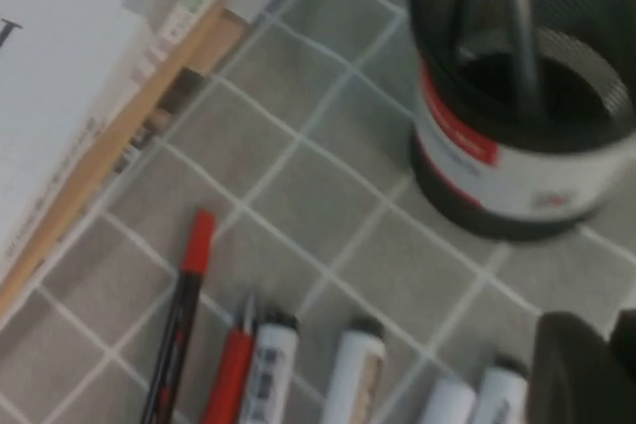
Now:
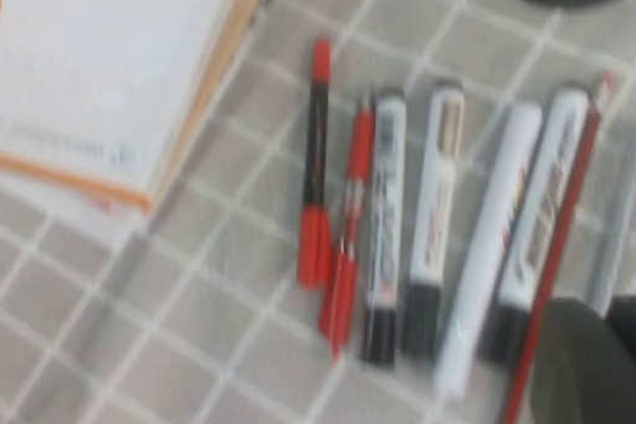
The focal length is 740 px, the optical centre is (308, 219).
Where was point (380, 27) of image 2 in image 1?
[283, 212]
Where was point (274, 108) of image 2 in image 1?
[123, 297]
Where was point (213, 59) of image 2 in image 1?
[43, 227]
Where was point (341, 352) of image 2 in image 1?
out of view
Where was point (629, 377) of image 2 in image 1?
on the gripper
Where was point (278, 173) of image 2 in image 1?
[109, 395]
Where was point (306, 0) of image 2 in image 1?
[194, 153]
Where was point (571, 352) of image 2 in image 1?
on the gripper
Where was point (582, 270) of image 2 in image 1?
out of view
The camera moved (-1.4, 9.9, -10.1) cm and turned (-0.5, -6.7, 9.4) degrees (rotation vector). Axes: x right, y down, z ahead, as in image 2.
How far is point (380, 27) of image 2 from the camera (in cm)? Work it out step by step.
In image 1: (283, 212)
Lens distortion: small
With the camera's turn undone = (283, 212) rotated by (0.5, 6.7, -9.4) degrees = (368, 203)
Parallax in y = 203 - 27 = 176 px
Pixels from centre = 203 - 219 = -16 px
Depth = (focal length * move down - pixels from centre * move ahead) / parallax = (740 * 9.9 - (-16) * (-10.1)) / 176 = (7326 - 161.6) / 176 = 7164.4 / 176 = 40.7 cm
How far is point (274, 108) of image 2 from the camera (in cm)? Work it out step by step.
In image 1: (123, 297)
Lens distortion: small
With the camera's turn undone = (123, 297) rotated by (0.5, 6.7, -9.4) degrees = (227, 310)
Parallax in y = 310 - 108 = 202 px
Pixels from centre = 310 - 219 = 91 px
Depth = (focal length * move down - pixels from centre * move ahead) / parallax = (740 * 9.9 - 91 * (-10.1)) / 202 = (7326 - (-919.1)) / 202 = 8245.1 / 202 = 40.8 cm
